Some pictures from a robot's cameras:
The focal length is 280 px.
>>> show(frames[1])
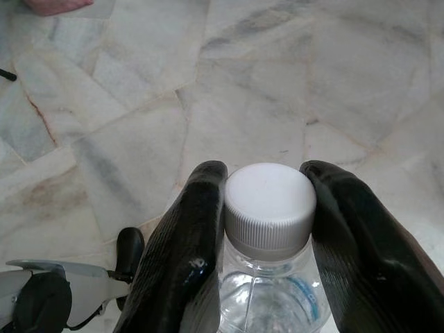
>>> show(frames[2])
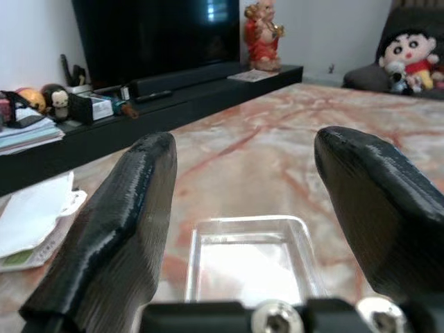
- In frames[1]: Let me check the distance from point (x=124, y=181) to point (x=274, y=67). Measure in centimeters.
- 52.9 centimeters
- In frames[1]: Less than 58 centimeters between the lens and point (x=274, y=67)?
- no
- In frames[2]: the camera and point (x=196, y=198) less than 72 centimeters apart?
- yes
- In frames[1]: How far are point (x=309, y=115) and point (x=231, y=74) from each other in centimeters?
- 24.9 centimeters
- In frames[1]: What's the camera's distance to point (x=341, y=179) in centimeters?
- 7.4 centimeters
